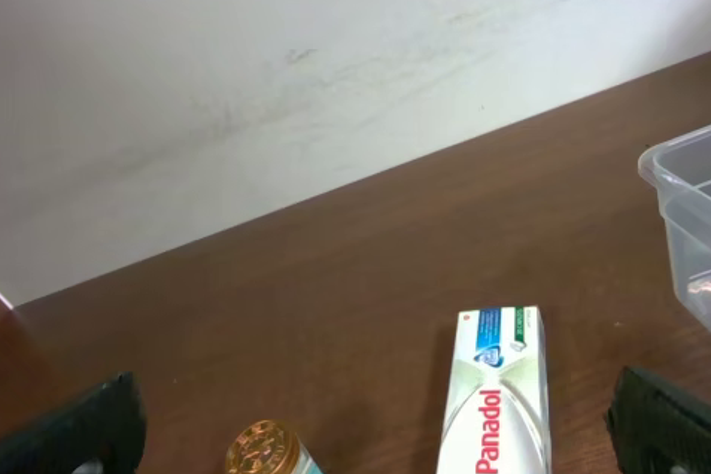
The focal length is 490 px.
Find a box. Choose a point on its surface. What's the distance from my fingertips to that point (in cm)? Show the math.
Where the fingertips would meet: pixel (375, 394), depth ≈ 9.5 cm
Box: pixel (494, 440), depth ≈ 23.5 cm
Ahead = object depth − fingertip depth = 23.5 − 9.5 = 14.0 cm
Right of the fingertips ≈ 5.6 cm
Down from the fingertips ≈ 7.2 cm
Total distance = √(ahead² + right² + down²) = √(14.0² + 5.6² + 7.2²) = 16.7 cm
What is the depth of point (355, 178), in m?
0.63
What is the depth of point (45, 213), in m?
0.62
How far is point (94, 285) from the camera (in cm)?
63.9
